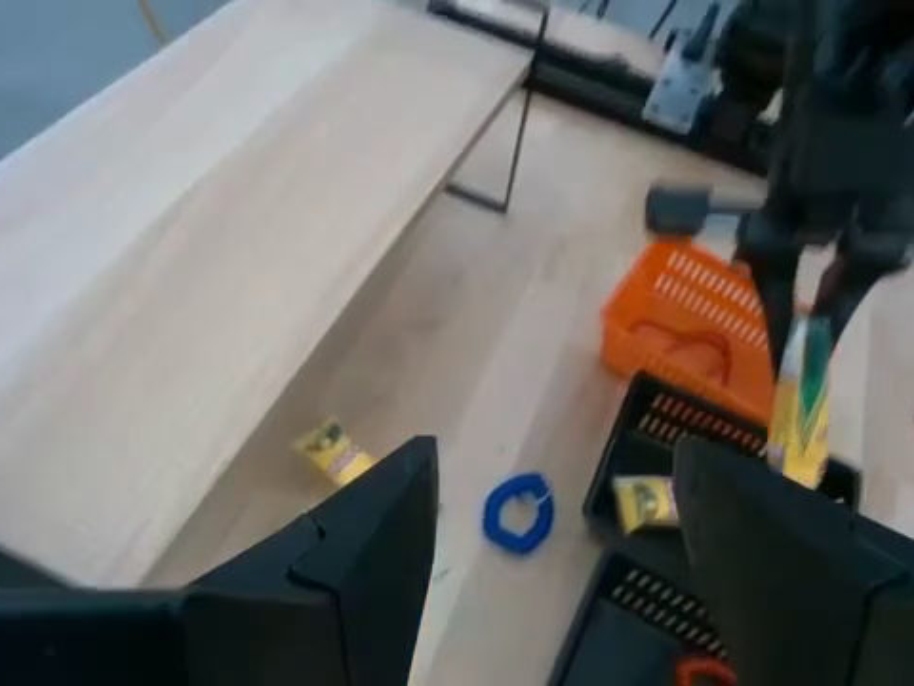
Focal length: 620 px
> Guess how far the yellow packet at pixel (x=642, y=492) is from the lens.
15.4 inches
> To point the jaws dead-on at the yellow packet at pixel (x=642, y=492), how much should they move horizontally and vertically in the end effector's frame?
right: 3.2 inches; down: 6.4 inches
